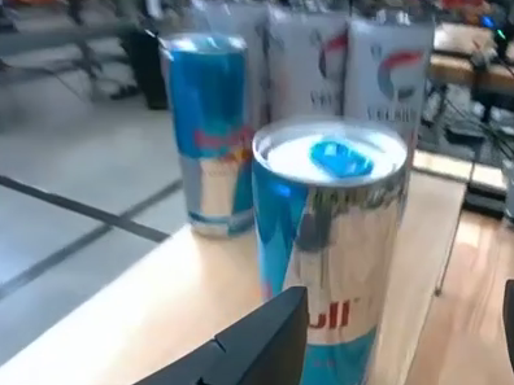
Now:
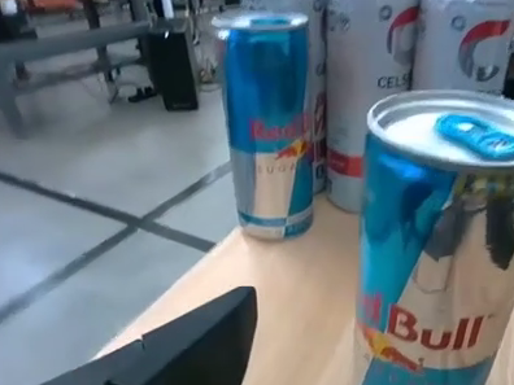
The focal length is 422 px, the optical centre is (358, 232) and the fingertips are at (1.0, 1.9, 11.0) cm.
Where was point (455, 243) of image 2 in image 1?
[323, 243]
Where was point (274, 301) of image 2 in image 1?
[212, 290]
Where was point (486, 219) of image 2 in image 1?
[340, 224]
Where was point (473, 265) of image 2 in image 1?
[339, 259]
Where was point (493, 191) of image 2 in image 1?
[343, 202]
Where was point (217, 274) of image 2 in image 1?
[161, 267]
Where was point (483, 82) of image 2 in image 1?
[402, 103]
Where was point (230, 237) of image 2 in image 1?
[179, 234]
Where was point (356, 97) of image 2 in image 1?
[291, 111]
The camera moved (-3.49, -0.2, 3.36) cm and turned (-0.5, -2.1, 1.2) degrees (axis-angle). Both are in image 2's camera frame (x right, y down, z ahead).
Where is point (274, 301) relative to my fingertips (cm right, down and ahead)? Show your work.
In image 1: (212, 290)
Lens distortion: small
Corrected for the turn = (212, 290) rotated by (0.5, 2.1, -1.2) degrees = (230, 288)
Disparity in x = 230 - 274 = -44 px
Pixels from centre = 230 - 358 = -128 px
Depth = (focal length * move right - pixels from centre * move ahead) / disparity = (422 * (-3.49) - (-128) * 3.36) / (-44) = (-1472.78 - (-430.08)) / (-44) = -1042.7 / (-44) = 23.7 cm
Right of the camera = (x - centre x) * depth / focal length = (274 - 358) * 23.7 / 422 = -4.7 cm
Down from the camera = (y - centre y) * depth / focal length = (301 - 232) * 23.7 / 422 = 3.9 cm
From the fingertips = (right, down, depth) - fingertips = (-4.7, 3.9, 23.7) - (1.0, 1.9, 11.0) = (-5.7, 2.0, 12.7) cm
Would the fingertips close on that exact spot? no
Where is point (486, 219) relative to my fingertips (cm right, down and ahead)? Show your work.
In image 1: (340, 224)
Lens distortion: small
Corrected for the turn = (340, 224) rotated by (0.5, 2.1, -1.2) degrees = (355, 221)
Disparity in x = 355 - 486 = -131 px
Pixels from centre = 355 - 358 = -3 px
Depth = (focal length * move right - pixels from centre * move ahead) / disparity = (422 * (-3.49) - (-3) * 3.36) / (-131) = (-1472.78 - (-10.08)) / (-131) = -1462.7 / (-131) = 11.2 cm
Right of the camera = (x - centre x) * depth / focal length = (486 - 358) * 11.2 / 422 = 3.4 cm
Down from the camera = (y - centre y) * depth / focal length = (219 - 232) * 11.2 / 422 = -0.3 cm
From the fingertips = (right, down, depth) - fingertips = (3.4, -0.3, 11.2) - (1.0, 1.9, 11.0) = (2.4, -2.2, 0.2) cm
Would the fingertips close on that exact spot? no
